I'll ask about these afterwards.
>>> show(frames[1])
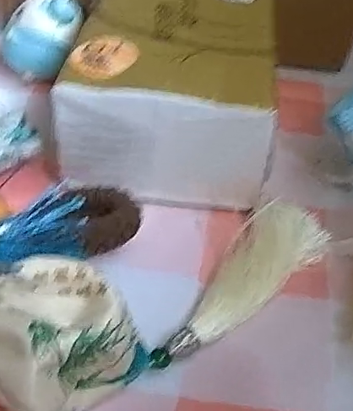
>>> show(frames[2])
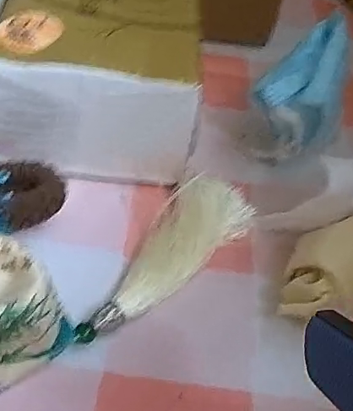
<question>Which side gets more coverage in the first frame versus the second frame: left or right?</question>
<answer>left</answer>
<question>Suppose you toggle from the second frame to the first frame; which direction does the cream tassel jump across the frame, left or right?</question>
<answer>right</answer>
